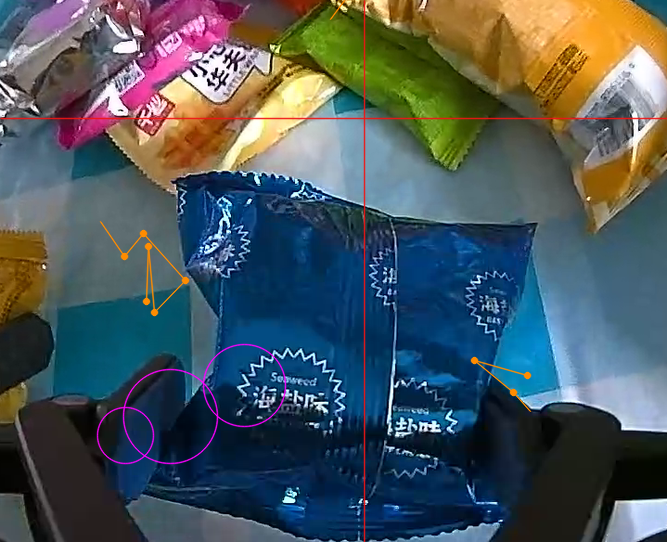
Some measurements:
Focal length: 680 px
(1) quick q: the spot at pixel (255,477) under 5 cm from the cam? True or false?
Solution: false
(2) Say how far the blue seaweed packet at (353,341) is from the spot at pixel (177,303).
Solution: 12.8 cm
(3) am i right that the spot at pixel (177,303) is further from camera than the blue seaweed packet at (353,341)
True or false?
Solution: true
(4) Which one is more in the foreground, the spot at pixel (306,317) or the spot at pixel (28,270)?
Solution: the spot at pixel (306,317)
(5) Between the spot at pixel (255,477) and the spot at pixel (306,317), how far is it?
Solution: 3.0 cm
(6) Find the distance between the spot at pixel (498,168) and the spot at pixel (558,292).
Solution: 4.7 cm
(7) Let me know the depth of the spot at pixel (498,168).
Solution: 22.3 cm
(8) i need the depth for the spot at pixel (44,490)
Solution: 6.9 cm
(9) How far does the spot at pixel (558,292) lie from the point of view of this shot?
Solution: 20.2 cm
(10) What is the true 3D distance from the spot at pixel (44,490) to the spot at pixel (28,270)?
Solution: 14.4 cm
